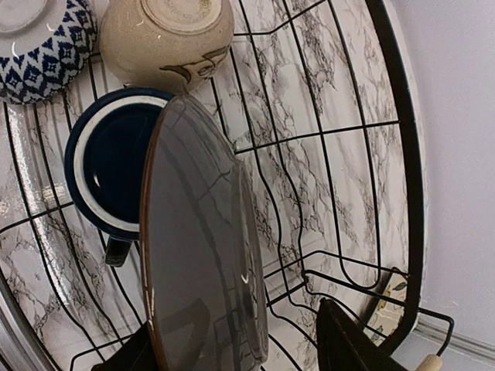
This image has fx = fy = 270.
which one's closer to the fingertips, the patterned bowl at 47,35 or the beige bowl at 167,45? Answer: the beige bowl
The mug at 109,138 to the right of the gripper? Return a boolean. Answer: false
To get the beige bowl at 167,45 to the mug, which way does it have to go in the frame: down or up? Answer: down
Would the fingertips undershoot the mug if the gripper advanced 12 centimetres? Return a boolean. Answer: false
